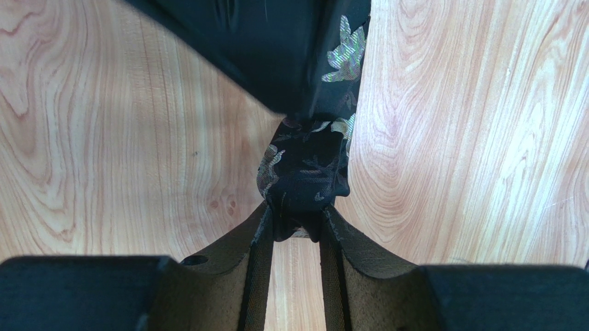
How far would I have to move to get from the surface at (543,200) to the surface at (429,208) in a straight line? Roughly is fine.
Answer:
~8 cm
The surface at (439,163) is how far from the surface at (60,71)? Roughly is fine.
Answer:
~22 cm
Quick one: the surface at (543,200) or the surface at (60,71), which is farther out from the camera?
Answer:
The surface at (543,200)
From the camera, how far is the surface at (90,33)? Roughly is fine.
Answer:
~14 cm
